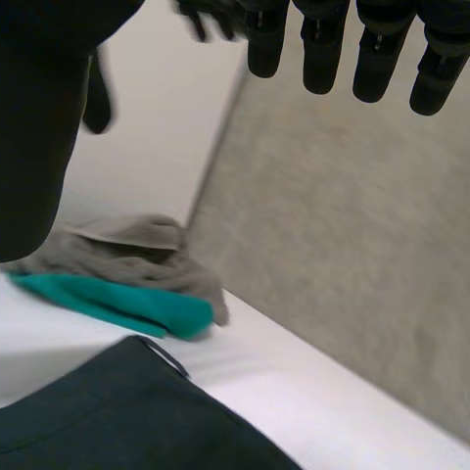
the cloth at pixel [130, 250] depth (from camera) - 57.6cm
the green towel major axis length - 25.5cm
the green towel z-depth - 52.8cm
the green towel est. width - 5.1cm
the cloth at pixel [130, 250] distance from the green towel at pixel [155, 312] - 10.8cm
